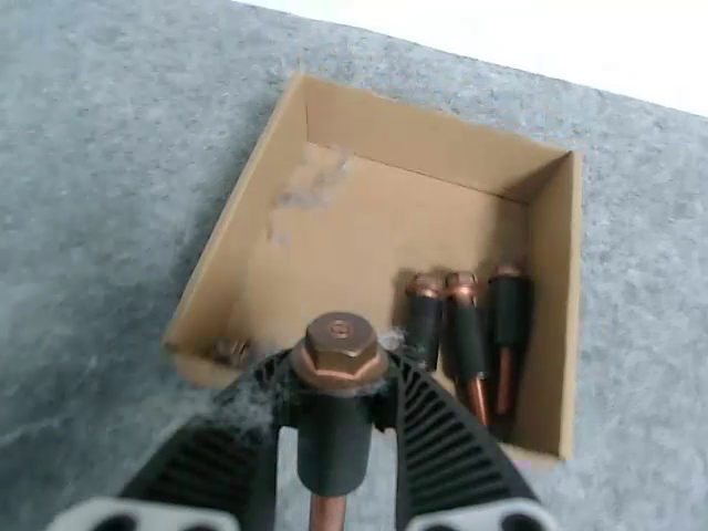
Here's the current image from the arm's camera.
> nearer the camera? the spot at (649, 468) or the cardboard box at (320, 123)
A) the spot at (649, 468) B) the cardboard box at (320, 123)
A
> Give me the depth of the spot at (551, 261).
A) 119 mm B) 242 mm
B
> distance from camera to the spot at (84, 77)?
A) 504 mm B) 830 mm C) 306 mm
C
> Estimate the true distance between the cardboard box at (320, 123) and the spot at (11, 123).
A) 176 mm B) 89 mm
A
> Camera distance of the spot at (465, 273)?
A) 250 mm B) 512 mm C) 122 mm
A
